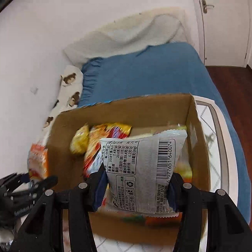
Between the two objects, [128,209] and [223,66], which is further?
[223,66]

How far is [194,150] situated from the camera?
0.673 ft

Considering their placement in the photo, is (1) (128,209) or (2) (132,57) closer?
(1) (128,209)

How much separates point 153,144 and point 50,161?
29.7 cm

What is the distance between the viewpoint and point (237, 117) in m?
0.84

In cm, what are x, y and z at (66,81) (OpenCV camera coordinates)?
(-71.4, -52.8, 121.9)

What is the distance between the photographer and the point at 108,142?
108 mm

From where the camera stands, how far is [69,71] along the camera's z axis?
4.091ft

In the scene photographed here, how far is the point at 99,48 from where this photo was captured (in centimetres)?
118.6

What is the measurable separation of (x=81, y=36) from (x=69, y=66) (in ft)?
1.40

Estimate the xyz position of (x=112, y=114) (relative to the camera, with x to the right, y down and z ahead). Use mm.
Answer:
(-33, -29, 288)

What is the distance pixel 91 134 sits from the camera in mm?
320

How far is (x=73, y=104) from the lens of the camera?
1.15m

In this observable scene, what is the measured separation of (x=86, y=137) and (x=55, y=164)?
0.12 meters

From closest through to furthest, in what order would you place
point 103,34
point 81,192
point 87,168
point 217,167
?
point 81,192 → point 217,167 → point 87,168 → point 103,34

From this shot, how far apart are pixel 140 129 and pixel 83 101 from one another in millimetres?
960

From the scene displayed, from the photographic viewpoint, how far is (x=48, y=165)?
25.6 cm
